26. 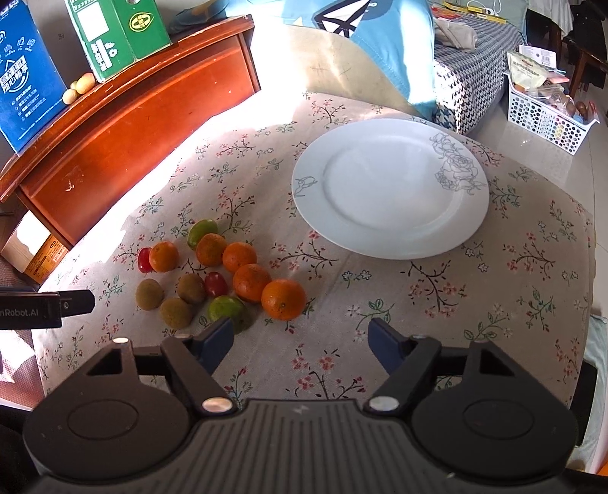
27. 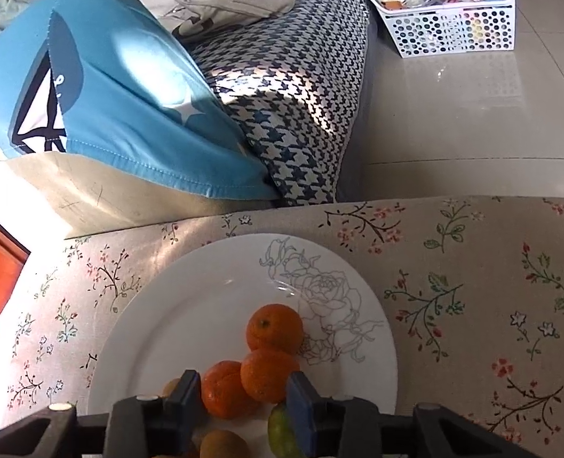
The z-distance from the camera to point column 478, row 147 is 737 millimeters.
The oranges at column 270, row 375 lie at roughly 180 millimeters from the camera.
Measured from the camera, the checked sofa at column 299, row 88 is 469 millimeters away.
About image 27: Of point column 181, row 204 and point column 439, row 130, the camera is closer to point column 181, row 204.
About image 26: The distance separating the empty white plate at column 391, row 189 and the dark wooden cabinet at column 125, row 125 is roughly 379 millimeters.
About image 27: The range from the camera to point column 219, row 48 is 463 millimeters.
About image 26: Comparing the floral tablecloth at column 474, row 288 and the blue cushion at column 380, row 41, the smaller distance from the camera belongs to the floral tablecloth.
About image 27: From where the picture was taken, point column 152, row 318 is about 265 millimeters away.
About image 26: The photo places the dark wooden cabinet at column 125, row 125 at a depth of 332 millimeters.
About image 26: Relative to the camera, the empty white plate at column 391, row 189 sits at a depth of 268 millimeters.
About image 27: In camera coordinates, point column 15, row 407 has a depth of 282 millimeters.
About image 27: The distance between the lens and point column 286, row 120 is 415 millimeters.
